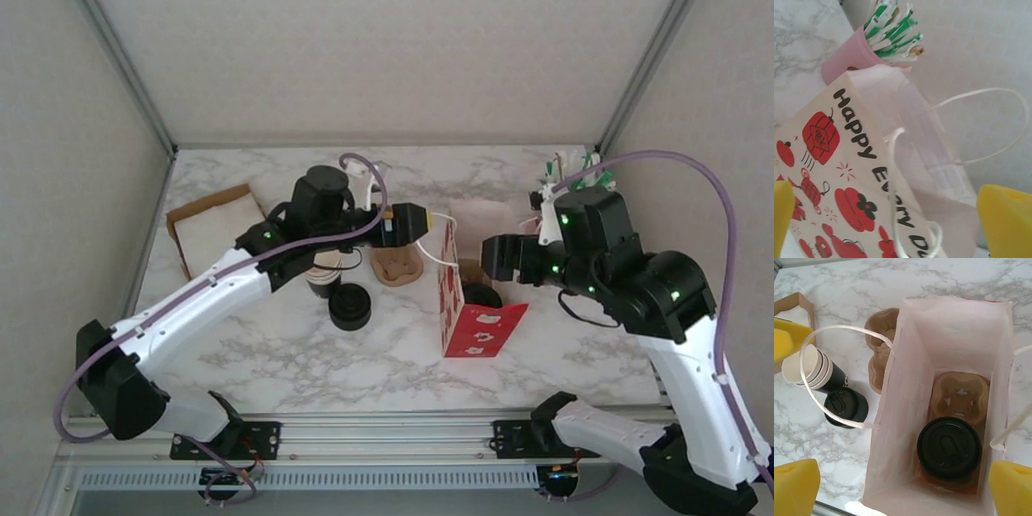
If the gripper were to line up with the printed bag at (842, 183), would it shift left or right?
Left.

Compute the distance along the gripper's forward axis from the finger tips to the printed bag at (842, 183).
9.2 cm.

